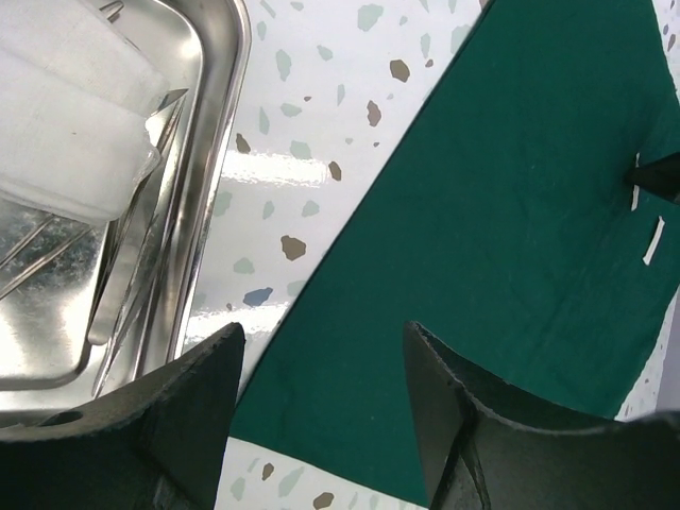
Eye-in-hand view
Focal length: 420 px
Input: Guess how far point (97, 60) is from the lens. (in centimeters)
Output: 17.4cm
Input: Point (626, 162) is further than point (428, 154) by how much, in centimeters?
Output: 18.6cm
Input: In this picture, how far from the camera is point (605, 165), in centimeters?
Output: 47.6cm
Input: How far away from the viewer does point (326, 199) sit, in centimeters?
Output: 27.5cm
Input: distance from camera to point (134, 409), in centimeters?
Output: 7.6cm
